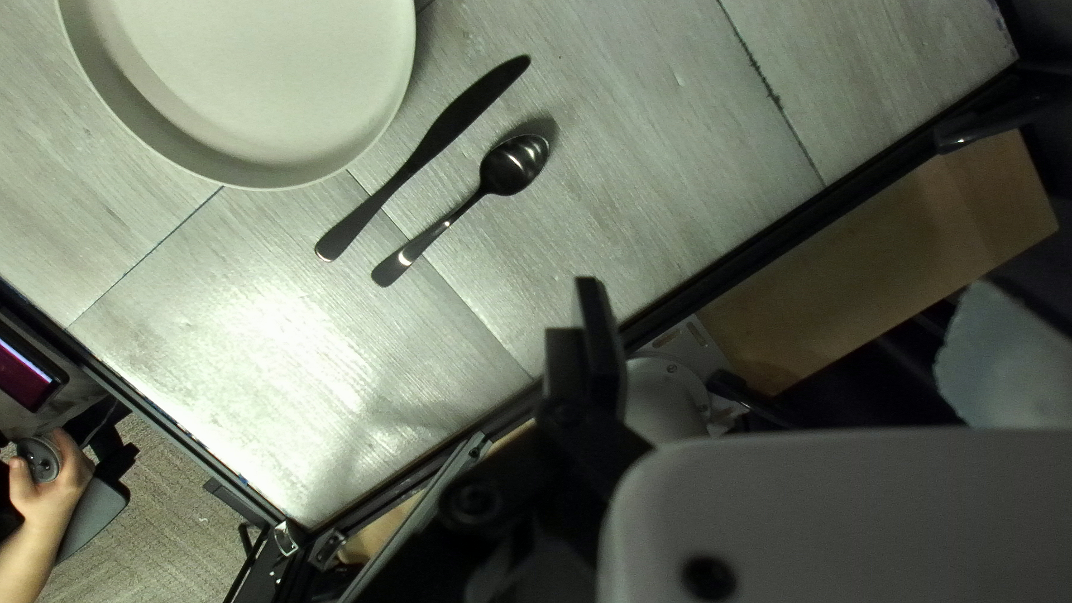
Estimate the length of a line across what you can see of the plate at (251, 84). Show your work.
Actual size ≈ 22.7 cm
Edge pixels: (98, 94), (403, 94)
Apparent size = 403 − 98 = 305 px
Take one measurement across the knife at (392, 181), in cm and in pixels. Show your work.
Actual size ≈ 23.8 cm
Edge pixels: (318, 256), (519, 55)
Apparent size = √((519 − 318)² + (256 − 55)²) = 284 px
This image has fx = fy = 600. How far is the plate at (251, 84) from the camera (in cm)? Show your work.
Distance = focal length × actual size ÷ apparent size = 600 × 22.7 ÷ 305 = 44.7 cm
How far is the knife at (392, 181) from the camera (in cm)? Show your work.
Distance = focal length × actual size ÷ apparent size = 600 × 23.8 ÷ 284 = 50.3 cm
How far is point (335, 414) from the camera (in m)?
0.592
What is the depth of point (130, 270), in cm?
52.9
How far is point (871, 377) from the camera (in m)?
0.614
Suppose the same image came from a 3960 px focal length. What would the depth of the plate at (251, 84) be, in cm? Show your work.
Distance = focal length × actual size ÷ apparent size = 3960 × 22.7 ÷ 305 = 294.7 cm
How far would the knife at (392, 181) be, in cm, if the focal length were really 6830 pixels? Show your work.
Distance = focal length × actual size ÷ apparent size = 6830 × 23.8 ÷ 284 = 572.4 cm
